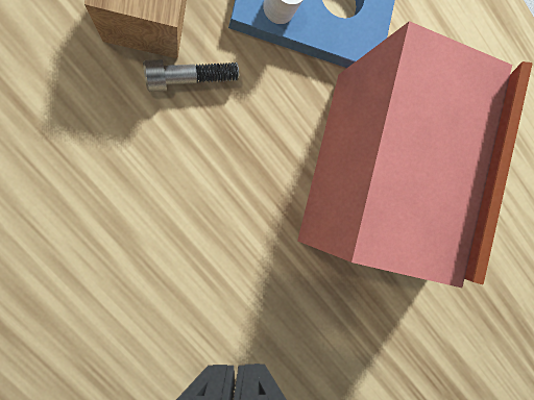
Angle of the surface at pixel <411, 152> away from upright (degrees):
90
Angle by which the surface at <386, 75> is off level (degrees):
90
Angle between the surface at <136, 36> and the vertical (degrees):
0
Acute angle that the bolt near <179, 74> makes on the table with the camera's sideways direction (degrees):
7
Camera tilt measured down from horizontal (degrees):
76
